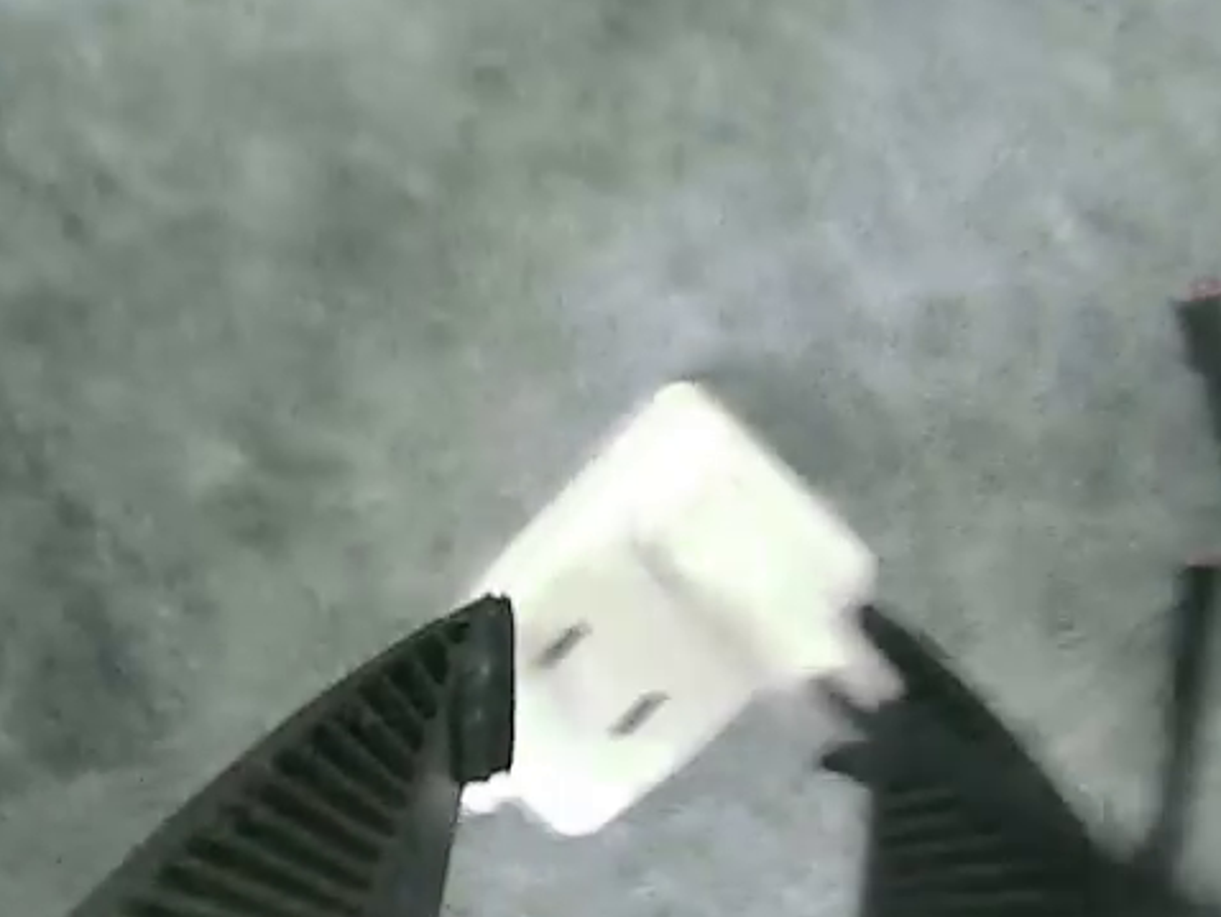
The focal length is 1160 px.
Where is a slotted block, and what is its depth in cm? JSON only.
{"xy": [657, 583], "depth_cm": 15.2}
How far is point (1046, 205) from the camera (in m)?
0.144
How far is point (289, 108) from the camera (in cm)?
14.9
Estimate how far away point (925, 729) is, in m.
0.108
